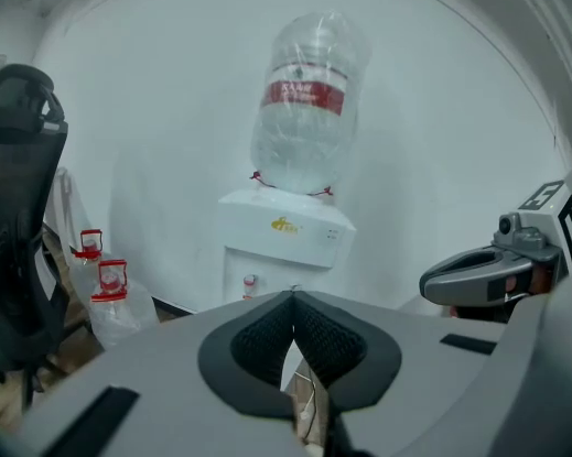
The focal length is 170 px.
Input: How far does the camera sit from the spot at column 422, row 94? Answer in a sentence.
Output: From the look of it, the spot at column 422, row 94 is 42.4 centimeters from the camera.
Input: Of the spot at column 192, row 242 and the spot at column 251, row 276, which is a longer way from the camera? Answer in a sentence.
Output: Of the spot at column 192, row 242 and the spot at column 251, row 276, the one with the larger depth is the spot at column 192, row 242.
Input: What's the z-distance of the spot at column 228, row 66 from the camera? Answer in a sentence.
Output: The z-distance from the camera to the spot at column 228, row 66 is 42.5 centimeters.
